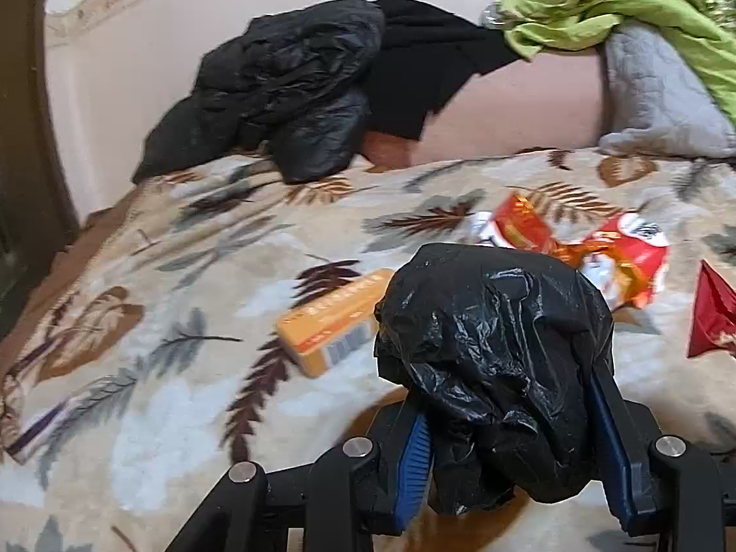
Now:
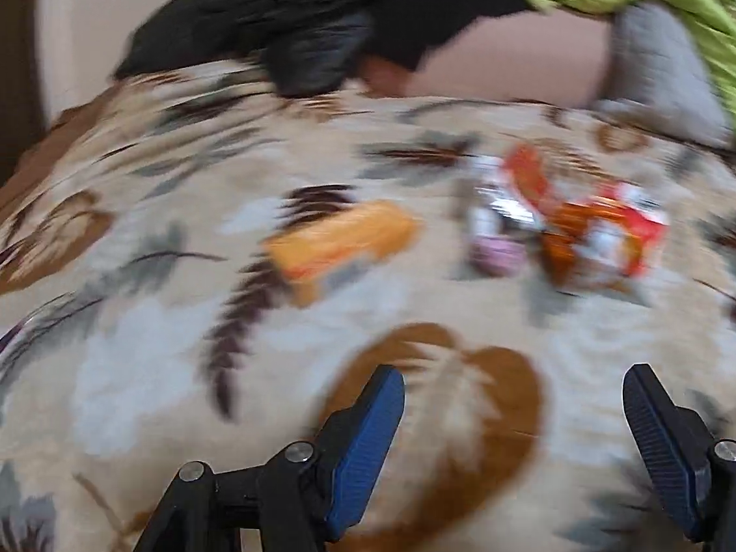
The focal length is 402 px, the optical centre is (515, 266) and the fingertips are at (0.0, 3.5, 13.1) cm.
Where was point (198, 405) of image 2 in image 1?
[220, 468]
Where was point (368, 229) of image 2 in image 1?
[366, 298]
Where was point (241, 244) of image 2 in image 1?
[256, 325]
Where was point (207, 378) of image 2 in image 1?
[229, 444]
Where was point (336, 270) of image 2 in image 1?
[340, 340]
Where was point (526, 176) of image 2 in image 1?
[521, 225]
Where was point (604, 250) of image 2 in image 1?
[603, 285]
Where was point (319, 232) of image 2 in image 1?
[322, 307]
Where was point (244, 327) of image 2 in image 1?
[263, 398]
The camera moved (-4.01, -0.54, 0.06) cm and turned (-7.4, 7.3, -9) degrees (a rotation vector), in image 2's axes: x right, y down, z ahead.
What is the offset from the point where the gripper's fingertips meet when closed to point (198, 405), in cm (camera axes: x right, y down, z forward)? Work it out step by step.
Same point in image 1: (220, 468)
Lens distortion: too large to triangulate
Depth by eye: about 14.8 cm
Right of the camera: about -16.2 cm
Down from the camera: about 7.1 cm
Offset = (right, down, depth) - fingertips = (-16.2, 7.1, 14.8) - (0.0, 3.5, 13.1) = (-16.2, 3.6, 1.7) cm
If I closed now, would that point be between the fingertips? no
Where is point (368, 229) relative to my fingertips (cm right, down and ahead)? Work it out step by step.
Same point in image 1: (366, 298)
Lens distortion: small
Corrected for the turn = (366, 298) rotated by (7.4, -7.3, 9) degrees = (305, 217)
Disparity in x = 305 - 368 = -63 px
Pixels from centre = 305 - 515 = -210 px
Depth = (focal length * move right - pixels from centre * move ahead) / disparity = (402 * (-4.01) - (-210) * 0.06) / (-63) = (-1612.02 - (-12.6)) / (-63) = -1599.42 / (-63) = 25.4 cm
Right of the camera: about -9.8 cm
Down from the camera: about -2.5 cm
Offset = (right, down, depth) - fingertips = (-9.8, -2.5, 25.4) - (0.0, 3.5, 13.1) = (-9.8, -6.0, 12.3) cm
If I closed now, would that point be between the fingertips? no
